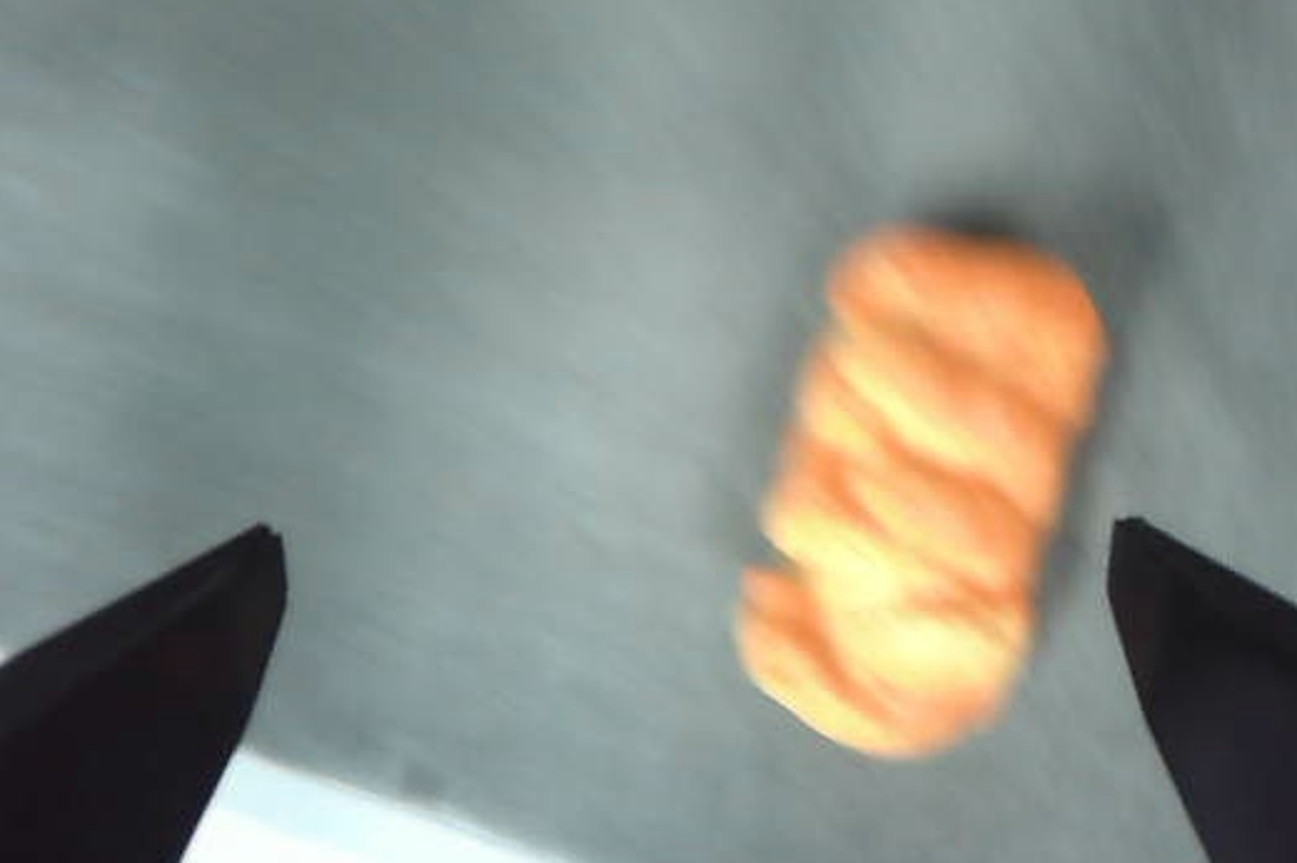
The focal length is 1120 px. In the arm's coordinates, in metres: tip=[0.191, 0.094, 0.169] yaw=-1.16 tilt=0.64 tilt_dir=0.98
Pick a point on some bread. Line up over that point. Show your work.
Bread: pixel (926, 487)
Where the gripper would land: (906, 515)
Offset right in the image ≈ 0.005 m
Offset up in the image ≈ 0.006 m
Image right, in the arm's axes = (cos(yaw), sin(yaw)) = (cos(-1.16), sin(-1.16)) = (0.399, -0.917)
Image up, in the arm's axes = (-sin(yaw), cos(yaw)) = (0.917, 0.399)
Move = offset right · image right + offset up · image up = 0.005 · (0.399, -0.917) + 0.006 · (0.917, 0.399) = (0.007, -0.002) m
New position = tip + move = (0.191, 0.094) + (0.007, -0.002) = (0.198, 0.092) m
Distance to move = √(0.007² + (-0.002)²) = 0.007 m
Lined up to begin with (within 0.02 m)? 0.007 < 0.02, so yes
